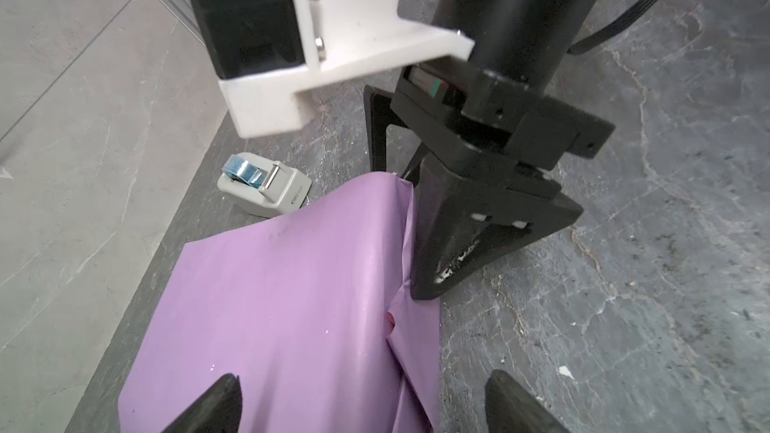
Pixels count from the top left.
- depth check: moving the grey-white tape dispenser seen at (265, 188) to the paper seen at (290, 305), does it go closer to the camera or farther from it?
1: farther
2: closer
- 2
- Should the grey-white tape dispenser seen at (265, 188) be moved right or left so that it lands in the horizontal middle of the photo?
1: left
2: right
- 2
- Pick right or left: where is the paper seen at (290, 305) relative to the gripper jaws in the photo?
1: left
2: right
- 1
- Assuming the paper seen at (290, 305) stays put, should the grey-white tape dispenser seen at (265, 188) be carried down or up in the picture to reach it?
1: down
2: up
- 1
